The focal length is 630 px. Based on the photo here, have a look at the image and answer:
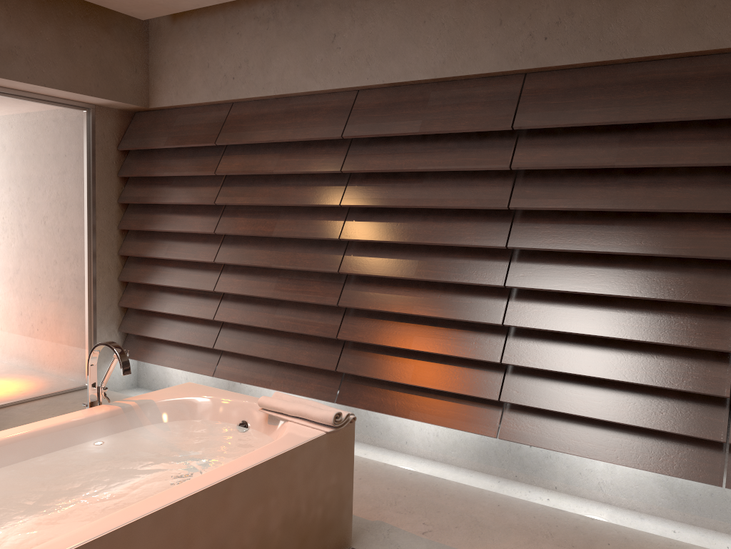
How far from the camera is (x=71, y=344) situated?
14.5 feet

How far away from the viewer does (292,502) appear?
2.10 meters

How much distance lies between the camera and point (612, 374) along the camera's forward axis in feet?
9.32

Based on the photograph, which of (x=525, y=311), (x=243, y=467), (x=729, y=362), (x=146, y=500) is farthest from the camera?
(x=525, y=311)

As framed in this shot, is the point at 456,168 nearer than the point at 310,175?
Yes

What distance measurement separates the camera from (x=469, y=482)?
326 centimetres

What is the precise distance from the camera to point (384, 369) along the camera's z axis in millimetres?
3499

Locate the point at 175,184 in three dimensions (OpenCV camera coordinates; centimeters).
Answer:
(-131, -62, 437)

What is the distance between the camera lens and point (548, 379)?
3060 millimetres

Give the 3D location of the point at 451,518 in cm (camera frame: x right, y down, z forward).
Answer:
(37, 104, 270)

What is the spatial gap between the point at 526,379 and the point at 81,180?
3259mm

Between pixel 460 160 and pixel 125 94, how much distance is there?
2.48 meters

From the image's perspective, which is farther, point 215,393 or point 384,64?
point 384,64

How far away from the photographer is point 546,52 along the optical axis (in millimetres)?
2984

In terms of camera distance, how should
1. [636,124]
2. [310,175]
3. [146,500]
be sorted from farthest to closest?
[310,175] → [636,124] → [146,500]

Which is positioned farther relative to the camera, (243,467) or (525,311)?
(525,311)

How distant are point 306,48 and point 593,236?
1.99 m

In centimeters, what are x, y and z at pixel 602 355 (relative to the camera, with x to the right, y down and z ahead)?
(108, 37, 290)

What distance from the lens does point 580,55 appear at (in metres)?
2.90

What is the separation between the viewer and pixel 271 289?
3.90 metres

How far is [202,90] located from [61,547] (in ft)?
11.0

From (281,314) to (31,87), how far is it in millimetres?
2060

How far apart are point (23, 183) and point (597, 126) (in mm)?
3447
